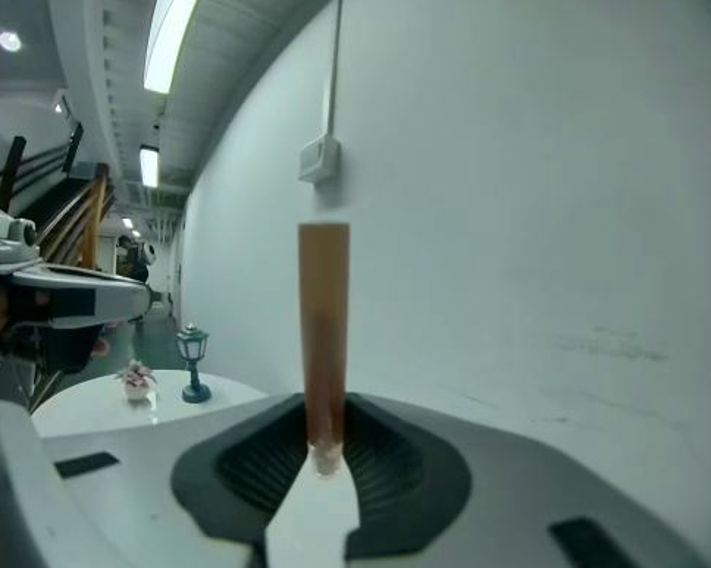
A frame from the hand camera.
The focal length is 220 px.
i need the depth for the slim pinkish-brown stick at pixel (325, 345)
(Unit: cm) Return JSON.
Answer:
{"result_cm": 7.7}
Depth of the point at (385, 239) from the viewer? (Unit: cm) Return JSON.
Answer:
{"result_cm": 36.9}
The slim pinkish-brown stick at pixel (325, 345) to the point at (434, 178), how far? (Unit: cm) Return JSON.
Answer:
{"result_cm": 32.3}
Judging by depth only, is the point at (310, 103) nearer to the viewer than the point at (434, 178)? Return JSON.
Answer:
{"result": false}
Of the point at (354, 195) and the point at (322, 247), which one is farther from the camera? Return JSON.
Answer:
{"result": "point at (354, 195)"}
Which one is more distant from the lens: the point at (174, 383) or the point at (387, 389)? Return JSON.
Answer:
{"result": "point at (174, 383)"}
